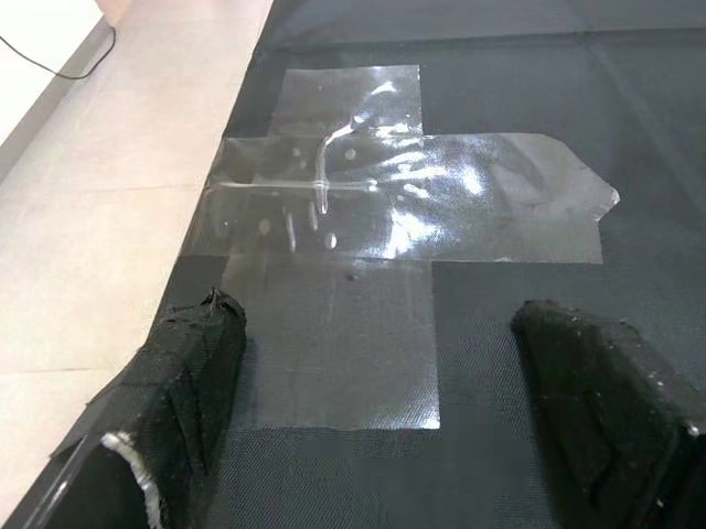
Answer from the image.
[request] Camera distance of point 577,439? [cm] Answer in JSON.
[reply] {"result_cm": 7.7}
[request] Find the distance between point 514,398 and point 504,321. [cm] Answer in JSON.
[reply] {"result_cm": 2.1}
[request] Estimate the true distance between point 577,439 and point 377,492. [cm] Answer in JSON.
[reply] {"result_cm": 4.1}
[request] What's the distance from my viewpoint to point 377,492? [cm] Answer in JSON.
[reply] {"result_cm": 9.3}
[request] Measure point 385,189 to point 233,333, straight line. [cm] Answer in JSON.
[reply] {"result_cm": 7.8}
